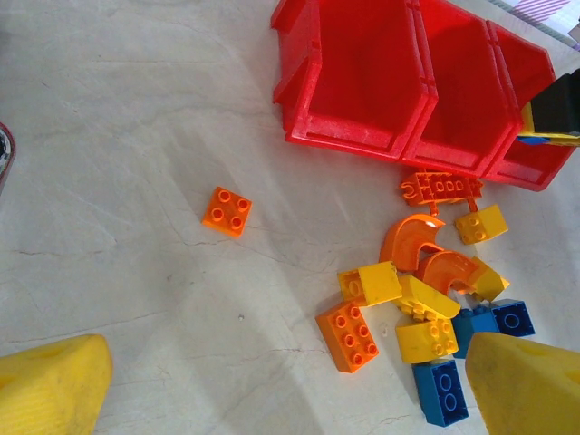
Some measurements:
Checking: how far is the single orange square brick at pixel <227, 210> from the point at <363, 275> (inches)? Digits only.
4.8

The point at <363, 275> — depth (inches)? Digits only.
11.4

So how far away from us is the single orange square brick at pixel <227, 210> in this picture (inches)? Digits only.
10.9

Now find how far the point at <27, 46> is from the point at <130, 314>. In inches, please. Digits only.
8.2

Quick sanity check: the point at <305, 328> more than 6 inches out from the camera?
yes

